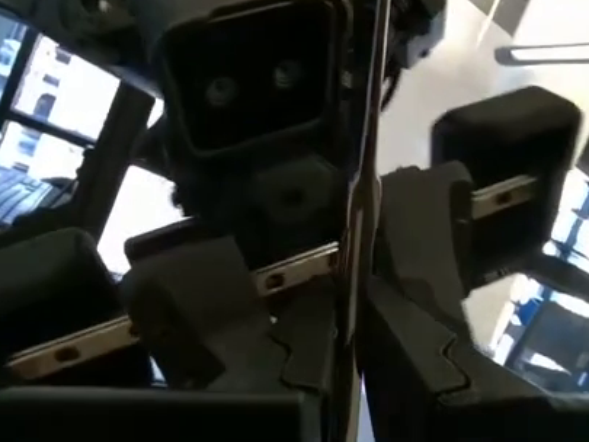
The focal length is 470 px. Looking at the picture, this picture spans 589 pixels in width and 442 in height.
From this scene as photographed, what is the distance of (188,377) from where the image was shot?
126mm

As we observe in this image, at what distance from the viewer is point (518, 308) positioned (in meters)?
3.041

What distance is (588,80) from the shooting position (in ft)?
9.450

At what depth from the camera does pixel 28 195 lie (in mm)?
1026

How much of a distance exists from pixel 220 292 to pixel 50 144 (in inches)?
127.84

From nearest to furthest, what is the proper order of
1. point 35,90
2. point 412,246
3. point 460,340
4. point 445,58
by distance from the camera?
point 460,340
point 412,246
point 35,90
point 445,58

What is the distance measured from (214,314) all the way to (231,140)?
5.0 cm

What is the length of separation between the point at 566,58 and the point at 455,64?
0.798m

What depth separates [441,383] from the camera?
0.061 meters

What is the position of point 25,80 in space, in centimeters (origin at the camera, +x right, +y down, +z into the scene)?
(-162.1, -84.6, 282.2)

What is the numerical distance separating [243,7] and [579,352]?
116.82 inches

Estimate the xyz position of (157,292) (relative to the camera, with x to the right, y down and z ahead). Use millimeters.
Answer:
(-36, 19, 124)

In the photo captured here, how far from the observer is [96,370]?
13.7 cm

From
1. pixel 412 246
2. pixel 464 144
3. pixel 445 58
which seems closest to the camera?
pixel 412 246

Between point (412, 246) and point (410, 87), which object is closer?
point (412, 246)

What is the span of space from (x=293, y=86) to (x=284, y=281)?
57 mm

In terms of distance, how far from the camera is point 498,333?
3030mm

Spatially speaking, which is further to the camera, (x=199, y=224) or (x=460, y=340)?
(x=199, y=224)

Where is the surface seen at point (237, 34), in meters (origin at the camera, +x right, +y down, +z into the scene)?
(-0.014, -0.047, 0.118)

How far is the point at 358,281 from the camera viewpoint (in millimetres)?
101

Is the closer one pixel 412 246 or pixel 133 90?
pixel 412 246

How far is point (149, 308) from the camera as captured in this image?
0.411 ft
